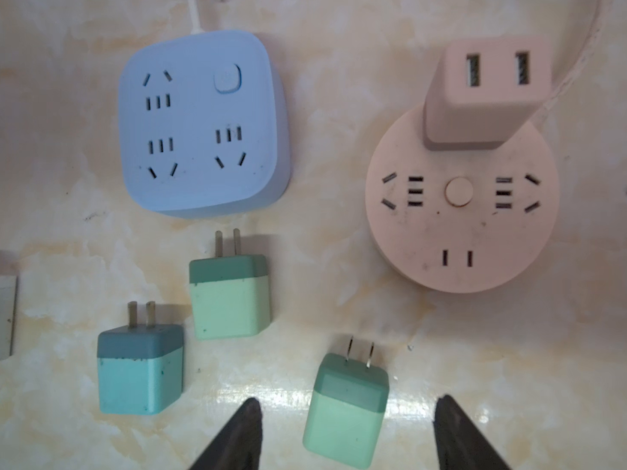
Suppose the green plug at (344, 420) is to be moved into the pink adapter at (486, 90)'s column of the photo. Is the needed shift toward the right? Yes
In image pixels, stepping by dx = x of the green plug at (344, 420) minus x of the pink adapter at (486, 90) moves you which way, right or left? Left
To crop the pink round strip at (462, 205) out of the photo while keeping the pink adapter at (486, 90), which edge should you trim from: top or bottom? Bottom
